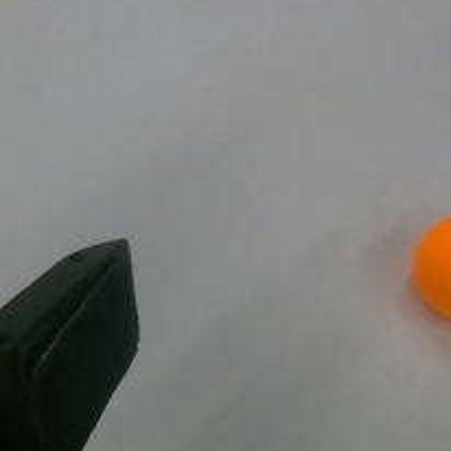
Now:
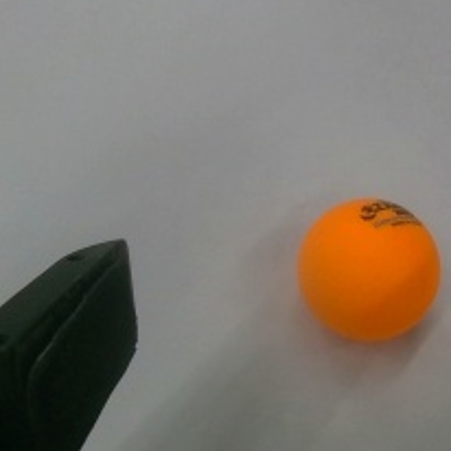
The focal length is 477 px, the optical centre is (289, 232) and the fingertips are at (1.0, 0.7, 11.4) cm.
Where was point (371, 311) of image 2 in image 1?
out of view
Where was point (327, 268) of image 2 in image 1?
[439, 263]
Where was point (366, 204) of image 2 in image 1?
out of view
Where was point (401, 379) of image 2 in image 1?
out of view
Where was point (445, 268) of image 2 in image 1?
out of view
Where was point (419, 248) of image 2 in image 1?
out of view
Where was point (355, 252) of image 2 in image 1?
out of view
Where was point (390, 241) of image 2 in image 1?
out of view
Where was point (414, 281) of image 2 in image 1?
out of view
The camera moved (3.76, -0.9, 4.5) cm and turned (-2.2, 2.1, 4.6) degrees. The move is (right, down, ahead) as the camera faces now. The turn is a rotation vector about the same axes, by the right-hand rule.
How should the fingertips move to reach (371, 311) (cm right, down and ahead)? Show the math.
In image 1: out of view, so can't triangulate
Depth ~ 12.2 cm
Right of the camera = (x - centre x) * depth / focal length = (371 - 289) * 12.2 / 477 = 2.1 cm
Down from the camera = (y - centre y) * depth / focal length = (311 - 232) * 12.2 / 477 = 2.0 cm
From the fingertips = (right, down, depth) - fingertips = (2.1, 2.0, 12.2) - (1.0, 0.7, 11.4) = (1.1, 1.3, 0.8) cm
If I closed now, would that point be between the fingertips? maybe
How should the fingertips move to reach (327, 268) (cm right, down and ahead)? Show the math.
In image 1: (439, 263)
Lens distortion: small
With the camera's turn undone = (439, 263) rotated by (2.2, -2.1, -4.6) degrees = (421, 233)
Parallax in x = 421 - 327 = 94 px
Pixels from centre = 421 - 289 = 132 px
Depth = (focal length * move right - pixels from centre * move ahead) / parallax = (477 * 3.76 - 132 * 4.5) / 94 = (1793.52 - 594) / 94 = 1199.52 / 94 = 12.8 cm
Right of the camera = (x - centre x) * depth / focal length = (327 - 289) * 12.8 / 477 = 1.0 cm
Down from the camera = (y - centre y) * depth / focal length = (268 - 232) * 12.8 / 477 = 1.0 cm
From the fingertips = (right, down, depth) - fingertips = (1.0, 1.0, 12.8) - (1.0, 0.7, 11.4) = (0.0, 0.3, 1.4) cm
If I closed now, would that point be between the fingertips? maybe
